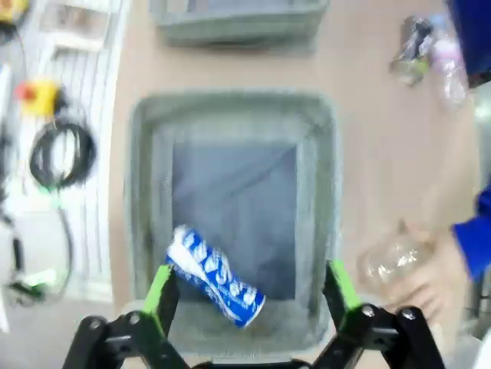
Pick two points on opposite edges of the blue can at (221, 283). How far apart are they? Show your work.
Physical size: about 13.0 cm
Edge pixels: (173, 241), (258, 314)
Size in the image = sqrt((258 - 173)^2 + (314 - 241)^2) = 112 px
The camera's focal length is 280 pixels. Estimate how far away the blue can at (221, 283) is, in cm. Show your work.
Depth = focal length * physical size / size in the image = 280 * 13.0 / 112 = 32.5 cm
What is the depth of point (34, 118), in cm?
47.4
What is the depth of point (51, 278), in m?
0.445
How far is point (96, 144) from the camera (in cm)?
48.3
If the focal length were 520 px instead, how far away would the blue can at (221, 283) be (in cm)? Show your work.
Depth = focal length * physical size / size in the image = 520 * 13.0 / 112 = 60.4 cm
